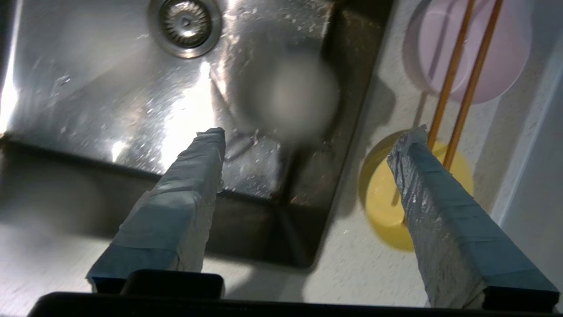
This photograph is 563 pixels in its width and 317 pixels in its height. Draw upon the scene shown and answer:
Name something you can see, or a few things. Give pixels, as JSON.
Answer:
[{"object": "yellow-green bowl", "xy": [387, 198]}, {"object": "pink bowl", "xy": [501, 57]}]

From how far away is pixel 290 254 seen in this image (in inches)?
14.15

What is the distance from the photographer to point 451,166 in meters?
0.31

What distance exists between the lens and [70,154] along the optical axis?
45.6 cm

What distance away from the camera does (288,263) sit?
0.34 meters
